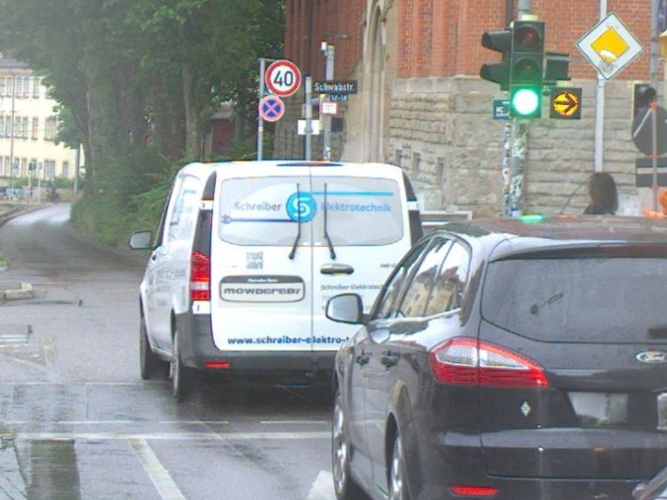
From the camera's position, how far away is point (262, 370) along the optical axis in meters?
23.2

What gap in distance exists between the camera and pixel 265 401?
77.1ft

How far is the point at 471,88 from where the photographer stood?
55.5 metres

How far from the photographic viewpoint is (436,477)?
40.2 ft

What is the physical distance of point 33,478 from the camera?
17814 millimetres

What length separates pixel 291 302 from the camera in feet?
76.9

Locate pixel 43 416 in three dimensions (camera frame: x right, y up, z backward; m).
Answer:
(-2.10, -1.20, -23.23)

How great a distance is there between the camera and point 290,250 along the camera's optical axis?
2347 cm

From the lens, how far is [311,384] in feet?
77.4

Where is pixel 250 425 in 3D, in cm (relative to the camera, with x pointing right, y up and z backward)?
(-60, -126, -2321)

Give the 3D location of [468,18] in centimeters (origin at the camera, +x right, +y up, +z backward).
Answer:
(237, 406, -5669)

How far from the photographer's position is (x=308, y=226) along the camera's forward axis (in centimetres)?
2354
